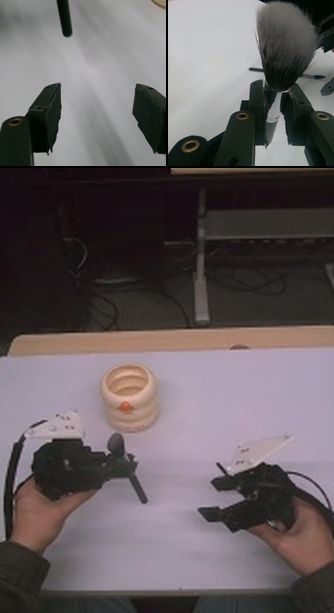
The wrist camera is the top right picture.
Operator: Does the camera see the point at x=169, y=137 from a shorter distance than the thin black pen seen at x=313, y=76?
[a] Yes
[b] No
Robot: [a] Yes
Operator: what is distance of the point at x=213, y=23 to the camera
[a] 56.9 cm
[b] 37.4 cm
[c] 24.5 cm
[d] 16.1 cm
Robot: [b] 37.4 cm
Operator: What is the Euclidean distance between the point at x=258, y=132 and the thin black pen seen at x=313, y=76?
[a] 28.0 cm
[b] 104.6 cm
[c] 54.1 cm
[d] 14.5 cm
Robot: [a] 28.0 cm
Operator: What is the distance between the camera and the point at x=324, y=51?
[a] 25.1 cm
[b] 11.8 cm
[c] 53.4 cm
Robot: [a] 25.1 cm
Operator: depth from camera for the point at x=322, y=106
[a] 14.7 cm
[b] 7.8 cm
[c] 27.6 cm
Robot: [c] 27.6 cm
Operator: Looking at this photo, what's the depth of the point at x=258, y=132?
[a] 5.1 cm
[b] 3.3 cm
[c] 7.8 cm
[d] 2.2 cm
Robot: [c] 7.8 cm
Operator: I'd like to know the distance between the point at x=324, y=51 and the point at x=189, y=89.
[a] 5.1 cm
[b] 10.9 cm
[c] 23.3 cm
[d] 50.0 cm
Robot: [c] 23.3 cm
